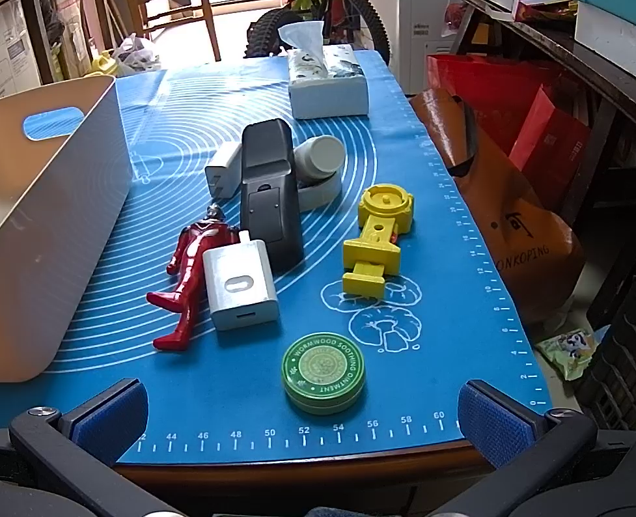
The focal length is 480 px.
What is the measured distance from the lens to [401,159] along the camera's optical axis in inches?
19.25

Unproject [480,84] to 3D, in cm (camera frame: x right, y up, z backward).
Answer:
(40.4, 43.3, -111.0)

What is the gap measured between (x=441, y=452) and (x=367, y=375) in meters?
0.069

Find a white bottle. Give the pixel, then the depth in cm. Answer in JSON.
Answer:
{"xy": [319, 154], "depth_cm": 40.5}

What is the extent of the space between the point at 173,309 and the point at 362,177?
24.5 centimetres

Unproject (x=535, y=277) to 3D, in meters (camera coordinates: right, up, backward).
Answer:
(0.377, -0.031, -0.785)

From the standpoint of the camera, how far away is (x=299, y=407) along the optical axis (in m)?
0.277

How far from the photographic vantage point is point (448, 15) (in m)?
1.389

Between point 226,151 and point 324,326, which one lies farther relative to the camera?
point 226,151

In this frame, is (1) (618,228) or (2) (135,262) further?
(1) (618,228)

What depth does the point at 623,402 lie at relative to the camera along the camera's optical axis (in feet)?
2.096

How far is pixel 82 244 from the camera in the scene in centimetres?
35.1

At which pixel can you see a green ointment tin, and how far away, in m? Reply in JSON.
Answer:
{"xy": [324, 372], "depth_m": 0.278}

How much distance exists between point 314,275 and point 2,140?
1.292 feet

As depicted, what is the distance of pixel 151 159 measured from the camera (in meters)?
0.529

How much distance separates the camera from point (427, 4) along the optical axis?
1.463 metres

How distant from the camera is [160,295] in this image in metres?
0.293

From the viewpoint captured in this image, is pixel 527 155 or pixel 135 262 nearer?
pixel 135 262

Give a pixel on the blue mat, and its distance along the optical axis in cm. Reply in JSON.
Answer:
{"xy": [241, 402], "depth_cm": 28.7}

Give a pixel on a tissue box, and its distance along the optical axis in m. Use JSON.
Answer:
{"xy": [327, 83], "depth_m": 0.541}

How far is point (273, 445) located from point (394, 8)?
64.59 inches

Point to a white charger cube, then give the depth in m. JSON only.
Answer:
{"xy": [241, 294], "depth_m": 0.317}

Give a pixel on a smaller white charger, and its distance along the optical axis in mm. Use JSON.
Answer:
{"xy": [223, 170], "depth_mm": 435}
